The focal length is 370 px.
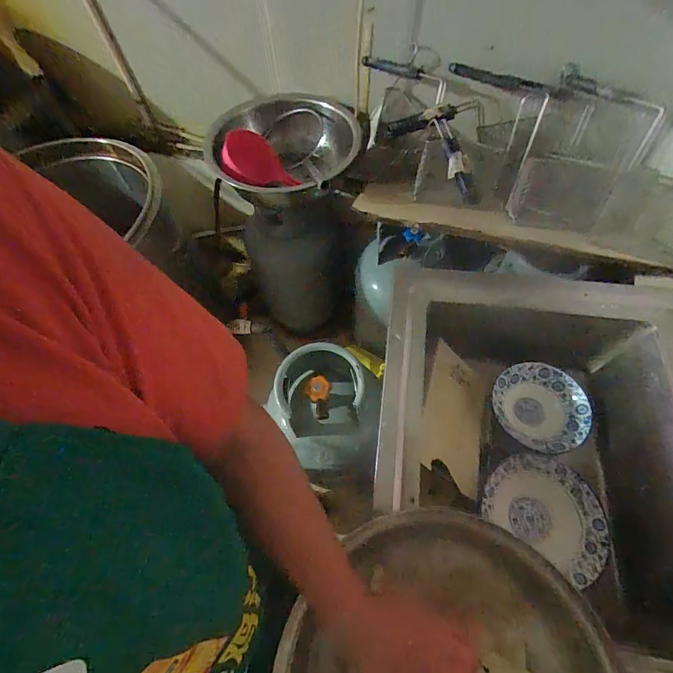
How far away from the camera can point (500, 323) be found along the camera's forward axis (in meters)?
0.782

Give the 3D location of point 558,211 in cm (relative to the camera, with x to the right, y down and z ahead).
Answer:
(52.5, -29.6, 86.7)

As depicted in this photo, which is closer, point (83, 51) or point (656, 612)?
point (656, 612)

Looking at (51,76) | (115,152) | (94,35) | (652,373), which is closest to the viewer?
(652,373)

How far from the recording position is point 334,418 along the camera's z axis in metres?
0.843

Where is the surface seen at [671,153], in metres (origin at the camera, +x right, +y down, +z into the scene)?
(0.780, -0.427, 0.854)

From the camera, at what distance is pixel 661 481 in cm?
64.9

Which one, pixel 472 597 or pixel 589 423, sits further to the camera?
pixel 589 423

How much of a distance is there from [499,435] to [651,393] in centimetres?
27.9

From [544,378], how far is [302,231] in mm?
765

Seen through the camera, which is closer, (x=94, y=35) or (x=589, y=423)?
(x=589, y=423)

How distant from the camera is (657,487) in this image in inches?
25.62

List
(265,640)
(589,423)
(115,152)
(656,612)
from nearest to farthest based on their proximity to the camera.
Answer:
(265,640), (656,612), (589,423), (115,152)

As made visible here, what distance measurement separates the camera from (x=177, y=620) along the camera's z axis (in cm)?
23.5

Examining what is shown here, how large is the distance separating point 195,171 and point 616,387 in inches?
57.33

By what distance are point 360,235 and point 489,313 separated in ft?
1.418

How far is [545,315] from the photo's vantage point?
73.7 cm

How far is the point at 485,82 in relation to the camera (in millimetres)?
798

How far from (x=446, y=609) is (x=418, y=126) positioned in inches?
36.00

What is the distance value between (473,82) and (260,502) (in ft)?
3.031

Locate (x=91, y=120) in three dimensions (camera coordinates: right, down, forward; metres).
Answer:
(-0.910, -0.801, 1.362)

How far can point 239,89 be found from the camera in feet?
3.439

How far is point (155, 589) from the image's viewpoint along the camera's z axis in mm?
217
